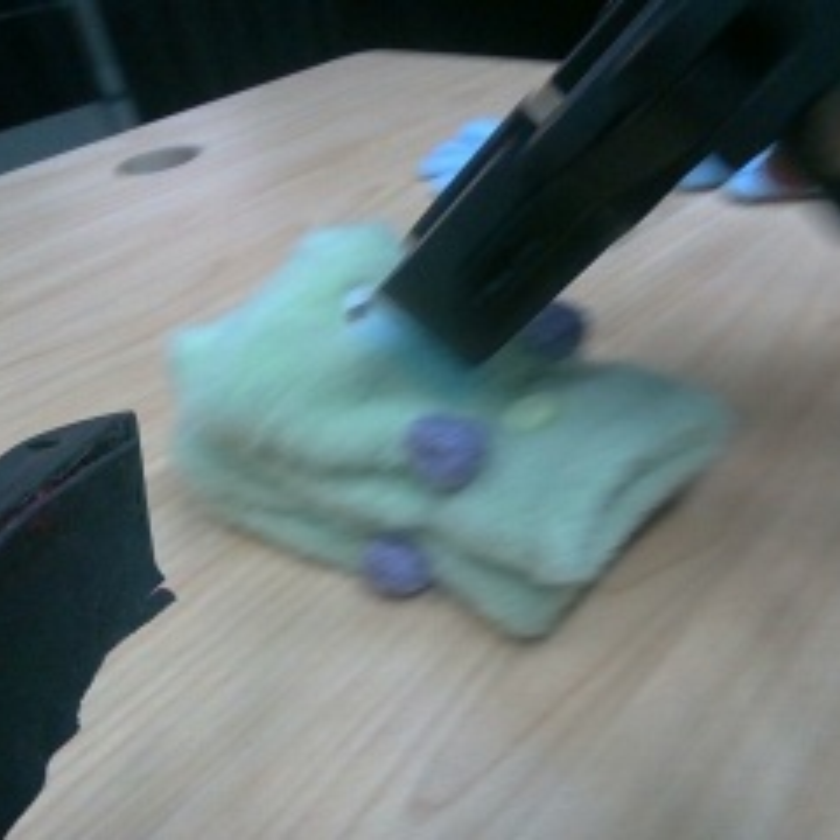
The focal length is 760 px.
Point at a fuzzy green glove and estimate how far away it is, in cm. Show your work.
Location: (425, 470)
Edges: (205, 326), (634, 524)
Span in pixels = sqrt((634 - 205)^2 + (524 - 326)^2) = 472 px
Actual span: about 10.4 cm
Depth = focal length * actual span / span in pixels = 760 * 10.4 / 472 = 16.7 cm
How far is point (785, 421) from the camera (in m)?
0.198
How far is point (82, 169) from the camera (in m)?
0.457
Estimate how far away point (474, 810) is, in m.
0.128
